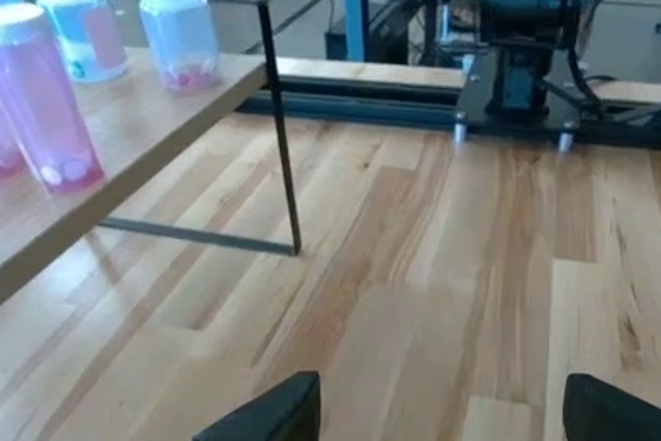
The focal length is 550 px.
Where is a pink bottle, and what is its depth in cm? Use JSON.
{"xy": [5, 31], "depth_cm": 17.7}
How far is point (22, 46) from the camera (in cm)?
18.1
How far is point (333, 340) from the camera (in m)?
0.35
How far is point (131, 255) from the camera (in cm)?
42.5
